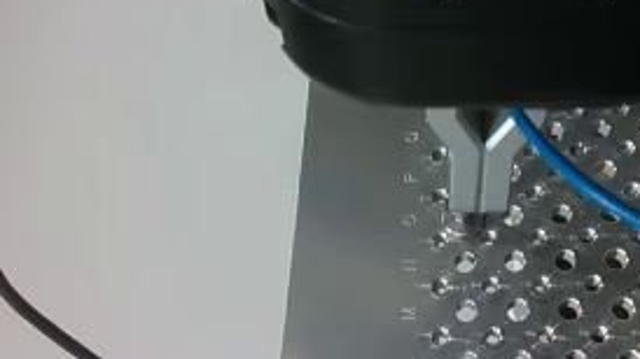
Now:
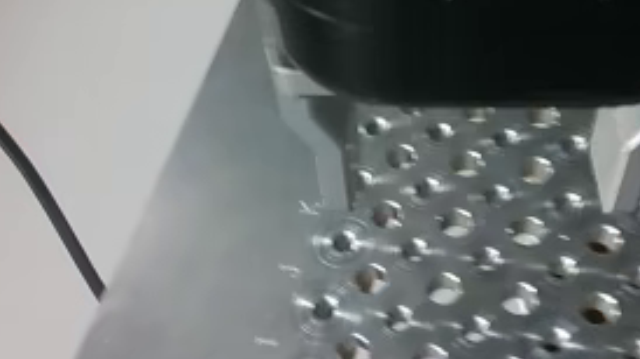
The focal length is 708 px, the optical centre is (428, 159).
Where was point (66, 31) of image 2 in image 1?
[153, 272]
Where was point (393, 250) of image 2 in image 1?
out of view
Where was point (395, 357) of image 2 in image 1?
out of view
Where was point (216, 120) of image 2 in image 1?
[309, 347]
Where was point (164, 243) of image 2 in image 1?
out of view
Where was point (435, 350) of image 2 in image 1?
out of view
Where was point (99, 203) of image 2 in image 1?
out of view
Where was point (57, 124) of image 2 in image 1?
out of view
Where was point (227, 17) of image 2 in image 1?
[291, 241]
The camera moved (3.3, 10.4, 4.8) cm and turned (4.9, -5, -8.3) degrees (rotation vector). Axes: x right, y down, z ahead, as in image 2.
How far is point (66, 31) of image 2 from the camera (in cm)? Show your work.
In image 1: (153, 272)
Lens distortion: small
With the camera's turn undone = (153, 272) rotated by (-4.9, 5, 8.3) degrees = (201, 294)
Shift in y = 294 - 31 = 263 px
Pixels from centre = 294 - 159 = 135 px
Depth = (focal length * move down - pixels from centre * move ahead) / shift = (708 * 10.4 - 135 * 4.8) / 263 = (7363.2 - 648) / 263 = 6715.2 / 263 = 25.5 cm
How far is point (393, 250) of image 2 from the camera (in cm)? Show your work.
In image 1: out of view, so can't triangulate
Depth: about 19.5 cm
